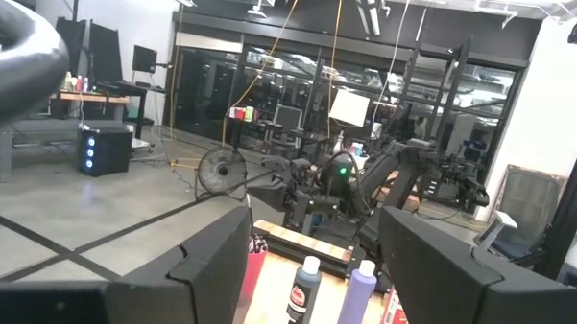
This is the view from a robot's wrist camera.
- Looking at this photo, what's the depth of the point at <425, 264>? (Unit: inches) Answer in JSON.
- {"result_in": 3.1}
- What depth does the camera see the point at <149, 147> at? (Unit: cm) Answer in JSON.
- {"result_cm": 449.9}
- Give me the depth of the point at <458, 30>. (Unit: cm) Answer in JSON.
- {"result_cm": 405.9}
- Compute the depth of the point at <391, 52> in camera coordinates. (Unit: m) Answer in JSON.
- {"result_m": 4.517}
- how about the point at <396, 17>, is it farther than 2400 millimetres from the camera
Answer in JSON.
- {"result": true}
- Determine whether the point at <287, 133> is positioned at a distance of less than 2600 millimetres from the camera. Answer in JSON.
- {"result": false}
